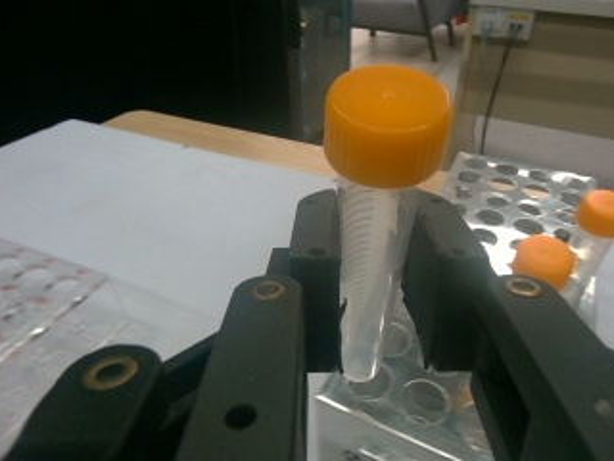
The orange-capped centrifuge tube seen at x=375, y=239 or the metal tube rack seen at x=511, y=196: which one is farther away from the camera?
metal tube rack
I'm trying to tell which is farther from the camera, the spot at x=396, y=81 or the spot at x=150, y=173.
spot at x=150, y=173
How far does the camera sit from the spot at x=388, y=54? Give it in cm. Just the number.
334.6
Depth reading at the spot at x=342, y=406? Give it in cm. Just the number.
16.4
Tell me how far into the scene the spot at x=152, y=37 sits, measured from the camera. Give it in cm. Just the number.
132.3
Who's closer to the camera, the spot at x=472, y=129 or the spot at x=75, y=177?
spot at x=75, y=177
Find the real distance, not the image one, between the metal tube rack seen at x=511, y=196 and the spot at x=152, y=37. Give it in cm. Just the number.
134.2
